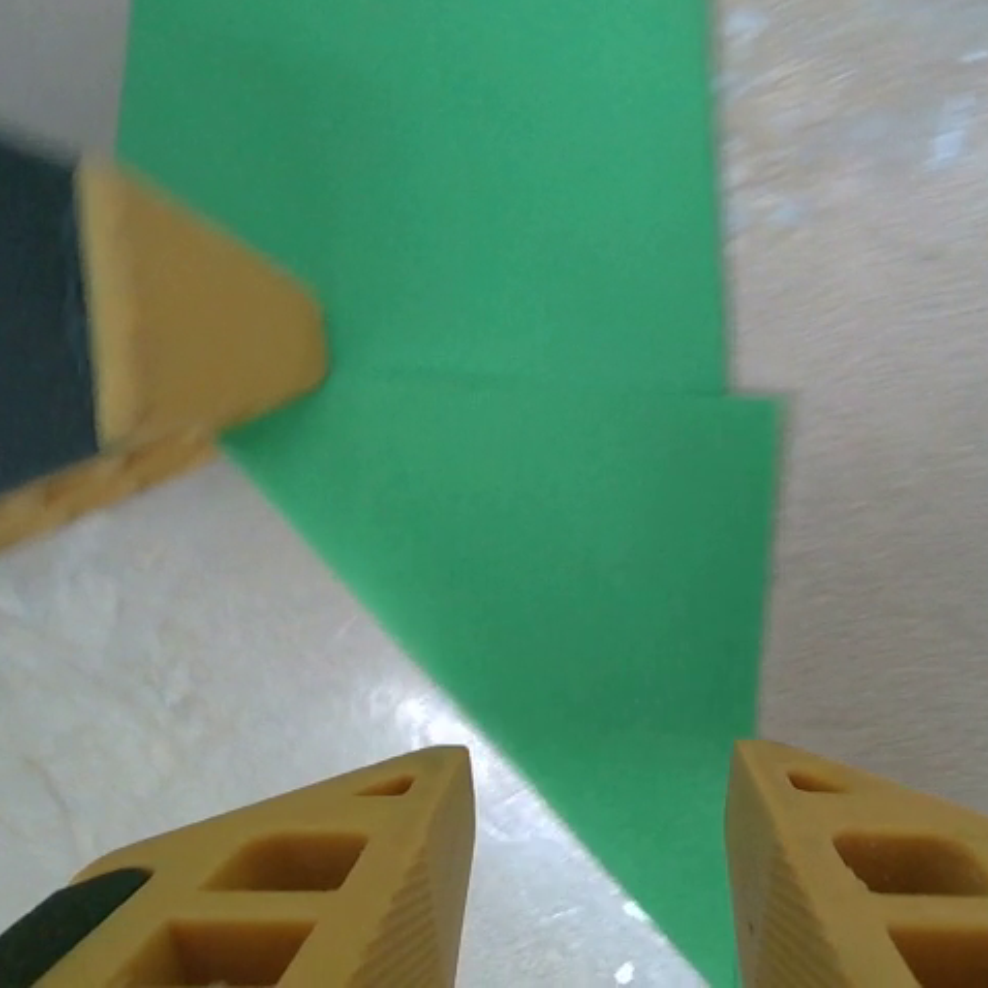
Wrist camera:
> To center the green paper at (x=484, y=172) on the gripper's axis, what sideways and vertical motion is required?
Left by 2.2 centimeters; up by 5.7 centimeters.
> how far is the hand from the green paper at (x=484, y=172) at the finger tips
Approximately 10.7 centimeters.
